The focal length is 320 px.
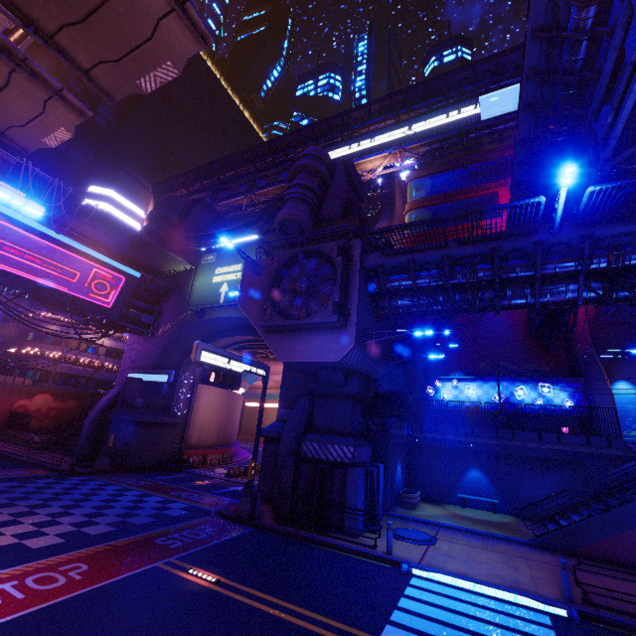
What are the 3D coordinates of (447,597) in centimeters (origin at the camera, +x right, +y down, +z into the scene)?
(391, 843, 959)

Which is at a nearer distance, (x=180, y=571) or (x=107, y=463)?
(x=180, y=571)

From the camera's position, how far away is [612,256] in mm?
12203

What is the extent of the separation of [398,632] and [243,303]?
48.1 ft

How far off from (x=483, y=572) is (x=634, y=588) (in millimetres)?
5203

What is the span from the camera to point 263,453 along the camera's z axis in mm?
19453

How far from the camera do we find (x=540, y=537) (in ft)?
48.6

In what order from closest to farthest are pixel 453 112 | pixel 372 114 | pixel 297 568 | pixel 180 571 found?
1. pixel 180 571
2. pixel 297 568
3. pixel 453 112
4. pixel 372 114

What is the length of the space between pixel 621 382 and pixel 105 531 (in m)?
40.8

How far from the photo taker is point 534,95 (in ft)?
44.8

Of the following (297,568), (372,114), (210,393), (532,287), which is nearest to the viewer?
(297,568)

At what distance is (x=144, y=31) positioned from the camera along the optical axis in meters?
7.44

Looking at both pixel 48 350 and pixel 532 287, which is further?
pixel 48 350

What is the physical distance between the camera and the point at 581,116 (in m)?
13.4

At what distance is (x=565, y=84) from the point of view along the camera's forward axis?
12.3 meters

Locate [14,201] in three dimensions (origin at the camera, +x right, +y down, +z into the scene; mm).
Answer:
(-5344, -2055, 5598)

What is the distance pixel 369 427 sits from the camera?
20.6m

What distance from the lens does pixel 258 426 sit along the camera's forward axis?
652 inches

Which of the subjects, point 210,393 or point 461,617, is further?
point 210,393

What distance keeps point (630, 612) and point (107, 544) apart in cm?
1641

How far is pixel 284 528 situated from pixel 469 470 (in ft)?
47.6

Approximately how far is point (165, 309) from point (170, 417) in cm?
965

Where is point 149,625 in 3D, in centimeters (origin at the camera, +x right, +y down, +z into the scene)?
(-374, 683, 706)
